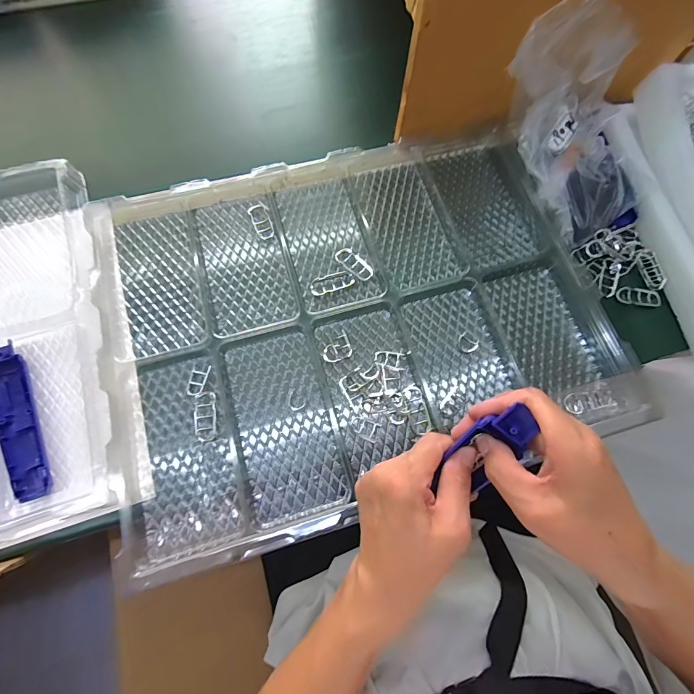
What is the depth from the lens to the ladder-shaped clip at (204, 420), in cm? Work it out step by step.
Opposite edges: (204, 392), (206, 441)
True size across the view ≈ 5.2 cm
Apparent size = sqrt((206 - 204)^2 + (441 - 392)^2) = 49 px
Focal length ≈ 360 px
Depth = focal length * true size / apparent size = 360 * 5.2 / 49 = 38.2 cm
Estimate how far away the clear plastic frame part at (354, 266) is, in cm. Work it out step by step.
Opposite edges: (338, 250), (370, 279)
True size across the view ≈ 5.3 cm
Apparent size = sqrt((370 - 338)^2 + (279 - 250)^2) = 43 px
Depth = focal length * true size / apparent size = 360 * 5.3 / 43 = 44.4 cm
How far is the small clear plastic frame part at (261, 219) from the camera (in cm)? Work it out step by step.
Opposite edges: (255, 204), (269, 239)
True size across the view ≈ 4.9 cm
Apparent size = sqrt((269 - 255)^2 + (239 - 204)^2) = 38 px
Depth = focal length * true size / apparent size = 360 * 4.9 / 38 = 46.4 cm
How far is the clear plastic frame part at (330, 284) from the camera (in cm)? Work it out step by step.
Opposite edges: (309, 290), (353, 277)
True size across the view ≈ 5.5 cm
Apparent size = sqrt((353 - 309)^2 + (290 - 277)^2) = 46 px
Depth = focal length * true size / apparent size = 360 * 5.5 / 46 = 43.0 cm
